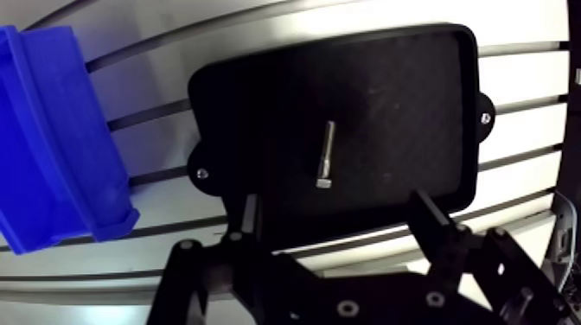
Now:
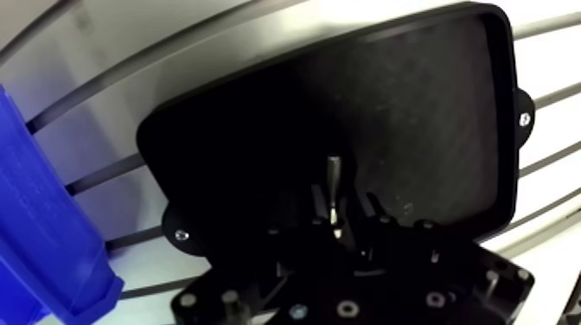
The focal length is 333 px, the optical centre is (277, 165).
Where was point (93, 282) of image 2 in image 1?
[116, 206]
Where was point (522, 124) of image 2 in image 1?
[483, 121]
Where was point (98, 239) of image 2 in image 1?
[124, 173]
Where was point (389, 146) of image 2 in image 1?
[376, 122]
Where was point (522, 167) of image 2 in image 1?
[481, 162]
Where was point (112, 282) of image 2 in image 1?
[130, 213]
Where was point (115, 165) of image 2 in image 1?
[157, 109]
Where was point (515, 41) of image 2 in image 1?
[483, 58]
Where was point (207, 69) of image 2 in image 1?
[250, 43]
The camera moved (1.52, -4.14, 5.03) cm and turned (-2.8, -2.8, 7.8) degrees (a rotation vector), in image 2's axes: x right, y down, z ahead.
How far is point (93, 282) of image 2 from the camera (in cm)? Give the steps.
Same point in image 1: (116, 206)
Lens distortion: too large to triangulate
Depth by eye ≈ 18.1 cm
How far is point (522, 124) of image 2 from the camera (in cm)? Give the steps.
Same point in image 1: (483, 121)
Lens distortion: too large to triangulate
Depth by eye ≈ 16.0 cm
